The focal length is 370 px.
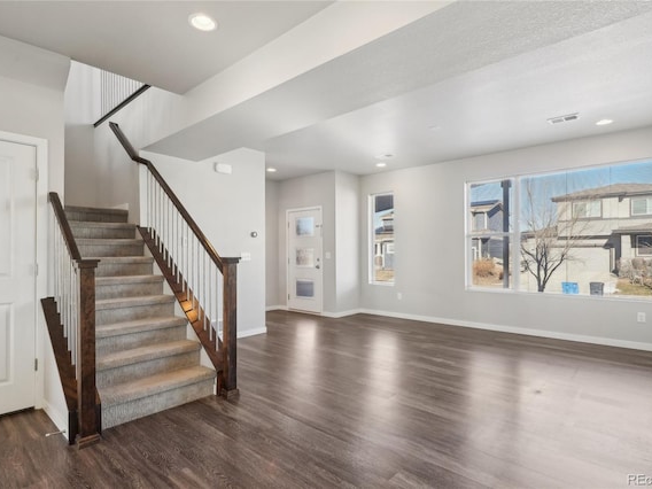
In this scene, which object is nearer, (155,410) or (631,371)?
(155,410)

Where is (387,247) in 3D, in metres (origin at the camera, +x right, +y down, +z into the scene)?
(1.19, 0.06, 7.12)

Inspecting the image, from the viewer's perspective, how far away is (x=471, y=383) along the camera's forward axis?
3.44 metres

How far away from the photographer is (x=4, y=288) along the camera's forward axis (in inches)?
113

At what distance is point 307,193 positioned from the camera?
7.39 m

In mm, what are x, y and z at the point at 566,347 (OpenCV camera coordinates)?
(3066, 1309, 4635)

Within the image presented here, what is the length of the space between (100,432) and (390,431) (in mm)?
1981

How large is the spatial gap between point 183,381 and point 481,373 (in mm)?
2836

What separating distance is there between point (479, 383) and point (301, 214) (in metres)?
4.94

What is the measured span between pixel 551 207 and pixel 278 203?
16.6 feet

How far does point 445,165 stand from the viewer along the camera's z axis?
244 inches

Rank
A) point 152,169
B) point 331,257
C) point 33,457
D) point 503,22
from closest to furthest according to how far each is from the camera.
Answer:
point 503,22 → point 33,457 → point 152,169 → point 331,257

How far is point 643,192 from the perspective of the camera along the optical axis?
4.56 metres

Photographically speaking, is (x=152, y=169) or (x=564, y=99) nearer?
(x=564, y=99)

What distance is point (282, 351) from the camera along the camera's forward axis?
4.60 m

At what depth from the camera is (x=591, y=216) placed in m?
4.93

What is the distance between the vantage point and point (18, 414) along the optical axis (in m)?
2.88

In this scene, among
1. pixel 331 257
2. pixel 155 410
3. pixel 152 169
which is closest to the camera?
pixel 155 410

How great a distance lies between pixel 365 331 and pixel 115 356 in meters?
3.59

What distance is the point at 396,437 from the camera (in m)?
2.47

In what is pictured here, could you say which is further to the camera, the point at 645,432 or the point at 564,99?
the point at 564,99

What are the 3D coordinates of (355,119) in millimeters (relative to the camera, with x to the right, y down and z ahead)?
(336, -1414, 4185)

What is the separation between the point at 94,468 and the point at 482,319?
207 inches
